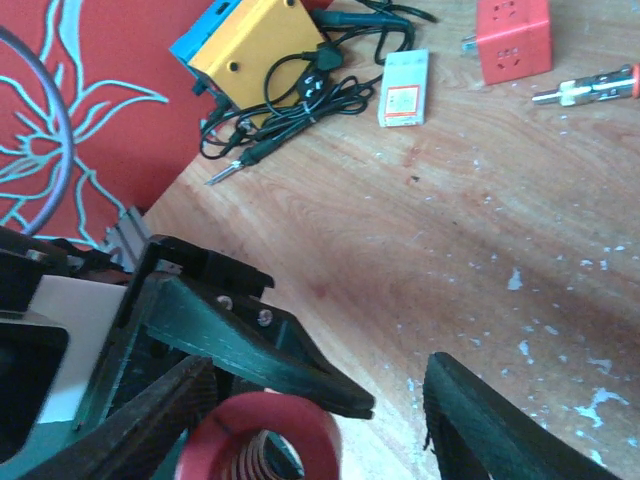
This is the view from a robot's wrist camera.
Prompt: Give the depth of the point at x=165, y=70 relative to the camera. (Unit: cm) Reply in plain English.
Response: Along the camera's viewing axis, the point at x=165, y=70 is 57.5 cm out.

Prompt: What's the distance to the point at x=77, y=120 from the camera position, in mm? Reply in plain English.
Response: Along the camera's viewing axis, the point at x=77, y=120 is 538 mm out.

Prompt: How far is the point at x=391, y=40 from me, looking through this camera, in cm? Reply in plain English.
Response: Looking through the camera, the point at x=391, y=40 is about 50.0 cm away.

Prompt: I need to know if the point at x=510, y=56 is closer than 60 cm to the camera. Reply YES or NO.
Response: YES

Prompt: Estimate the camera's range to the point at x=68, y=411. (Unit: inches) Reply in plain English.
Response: The camera sees the point at x=68, y=411 at a depth of 5.5 in.

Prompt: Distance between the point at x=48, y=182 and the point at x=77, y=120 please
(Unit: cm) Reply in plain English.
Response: The estimated distance from the point at x=77, y=120 to the point at x=48, y=182 is 10.0 cm.

